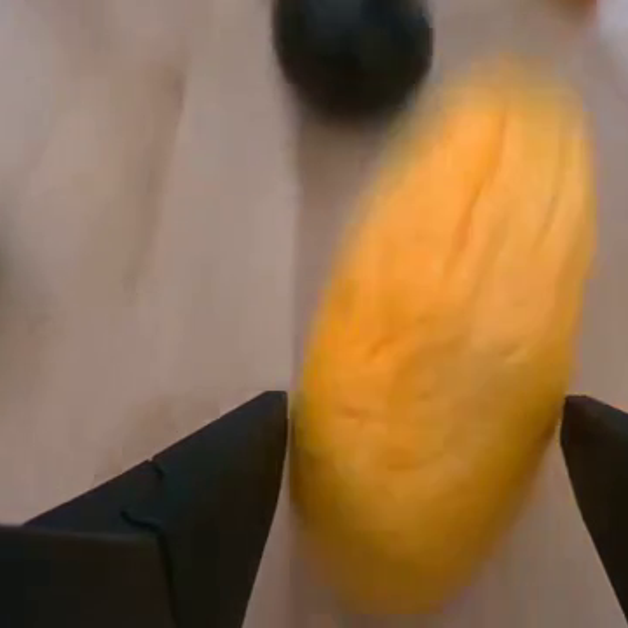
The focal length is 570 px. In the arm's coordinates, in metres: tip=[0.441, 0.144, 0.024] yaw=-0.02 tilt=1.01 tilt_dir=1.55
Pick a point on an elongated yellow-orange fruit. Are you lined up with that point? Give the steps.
Elongated yellow-orange fruit: at (440, 351)
Where the gripper would land if it went straight down: (438, 414)
Gap right in the picture ~ 0.000 m
Gap up in the picture ~ 0.005 m
Picture right, in the arm's axes = (cos(yaw), sin(yaw)) = (cos(-0.02), sin(-0.02)) = (1.000, -0.020)
Picture up, in the arm's axes = (-sin(yaw), cos(yaw)) = (0.020, 1.000)
Move = gap right * picture right + gap up * picture up = 0.000 * (1.000, -0.020) + 0.005 * (0.020, 1.000) = (0.000, 0.005) m
Target = tip + move = (0.441, 0.144) + (0.000, 0.005) = (0.441, 0.149) m
Length of the move = sqrt(0.000**2 + 0.005**2) = 0.005 m
Lined up (within 0.02 m)? 0.005 < 0.02, so yes
